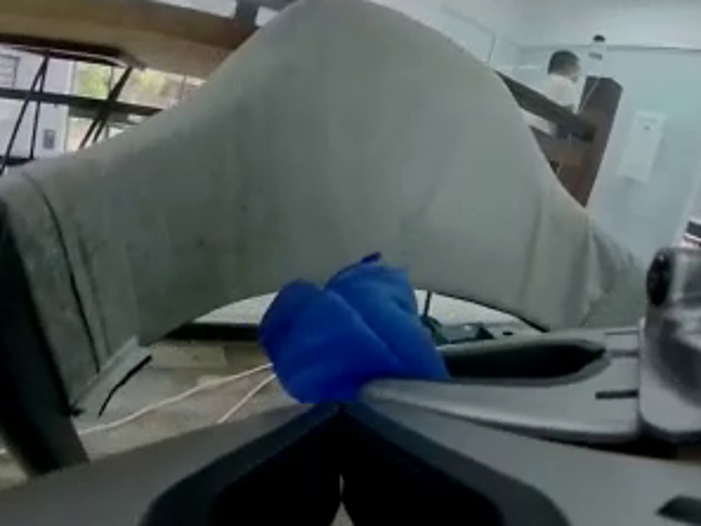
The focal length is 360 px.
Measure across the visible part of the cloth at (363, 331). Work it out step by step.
True span ≈ 7.2 cm
Edges: (270, 363), (417, 314)
Span in the image = √((417 - 270)² + (363 - 314)²) = 155 px
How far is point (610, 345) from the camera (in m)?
0.110
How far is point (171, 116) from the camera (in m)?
0.180
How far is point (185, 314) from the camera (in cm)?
21.7
